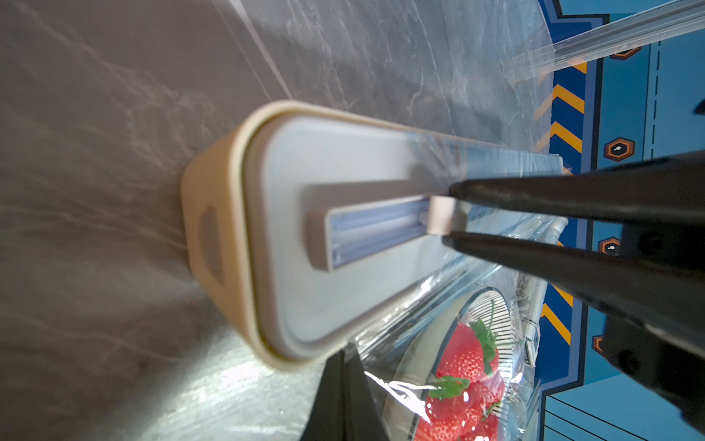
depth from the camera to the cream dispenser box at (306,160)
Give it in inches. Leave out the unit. 2.2
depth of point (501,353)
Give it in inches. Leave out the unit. 8.2
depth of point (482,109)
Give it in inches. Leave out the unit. 10.7
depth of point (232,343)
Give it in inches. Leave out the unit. 4.0
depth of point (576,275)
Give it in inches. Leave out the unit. 2.5
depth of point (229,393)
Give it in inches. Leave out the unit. 4.0
